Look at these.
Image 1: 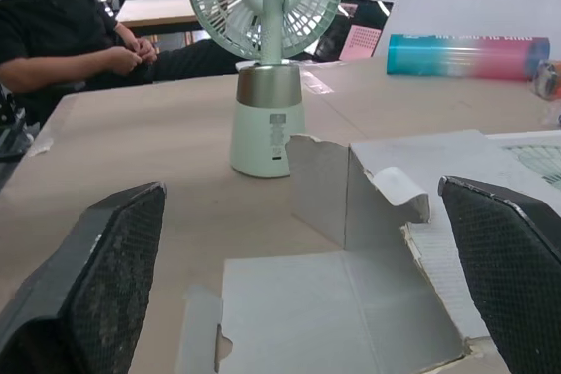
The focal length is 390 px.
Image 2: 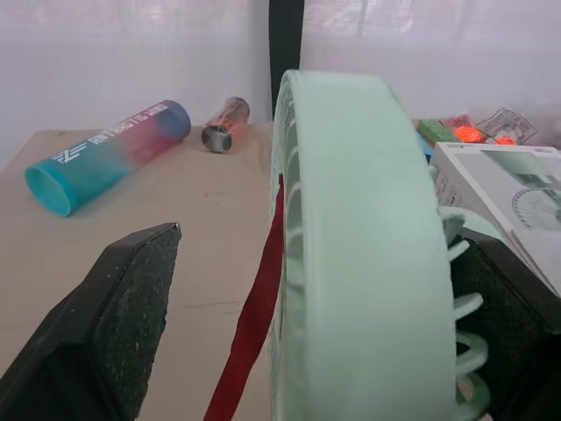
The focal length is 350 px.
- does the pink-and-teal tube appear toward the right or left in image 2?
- left
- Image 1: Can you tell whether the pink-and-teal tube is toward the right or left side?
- right
